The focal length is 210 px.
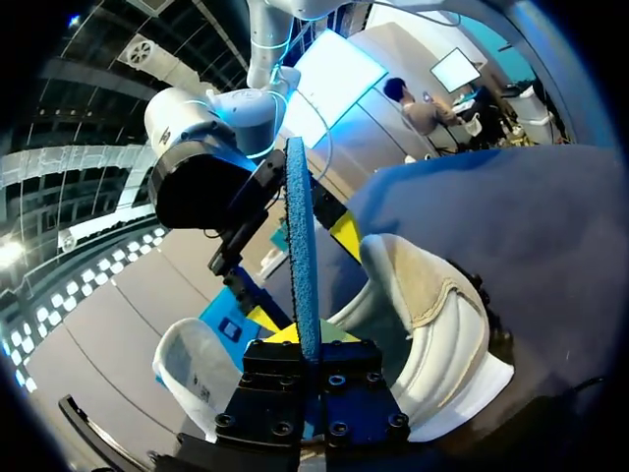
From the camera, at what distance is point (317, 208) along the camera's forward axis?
0.151 meters

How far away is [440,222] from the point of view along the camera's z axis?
25.2 centimetres

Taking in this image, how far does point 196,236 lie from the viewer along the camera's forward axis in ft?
7.865

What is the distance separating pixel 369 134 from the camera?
1.775 meters

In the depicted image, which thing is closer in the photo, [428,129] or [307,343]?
[307,343]

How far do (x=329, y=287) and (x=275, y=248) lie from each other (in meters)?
1.666

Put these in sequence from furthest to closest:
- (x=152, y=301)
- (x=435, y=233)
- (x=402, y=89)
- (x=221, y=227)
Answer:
(x=152, y=301) > (x=402, y=89) > (x=435, y=233) > (x=221, y=227)

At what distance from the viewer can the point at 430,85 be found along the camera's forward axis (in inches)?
60.85

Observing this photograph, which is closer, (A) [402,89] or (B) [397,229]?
(B) [397,229]

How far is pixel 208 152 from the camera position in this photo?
0.121 m

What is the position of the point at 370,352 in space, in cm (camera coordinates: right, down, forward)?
(2.4, 4.6, 7.5)

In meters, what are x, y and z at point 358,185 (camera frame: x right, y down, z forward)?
(0.466, -0.573, 2.055)

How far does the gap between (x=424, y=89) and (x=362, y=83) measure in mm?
927

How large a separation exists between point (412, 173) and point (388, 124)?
5.129 feet

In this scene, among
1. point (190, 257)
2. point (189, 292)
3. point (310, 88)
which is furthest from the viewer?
point (190, 257)

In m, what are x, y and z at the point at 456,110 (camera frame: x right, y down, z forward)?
(1.402, -1.273, 1.364)

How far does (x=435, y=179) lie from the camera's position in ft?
1.165

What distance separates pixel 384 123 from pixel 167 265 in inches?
110.88

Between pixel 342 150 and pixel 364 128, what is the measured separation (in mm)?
320

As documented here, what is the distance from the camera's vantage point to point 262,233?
2468mm

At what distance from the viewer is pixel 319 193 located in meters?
0.150

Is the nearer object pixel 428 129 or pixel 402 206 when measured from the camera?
pixel 402 206
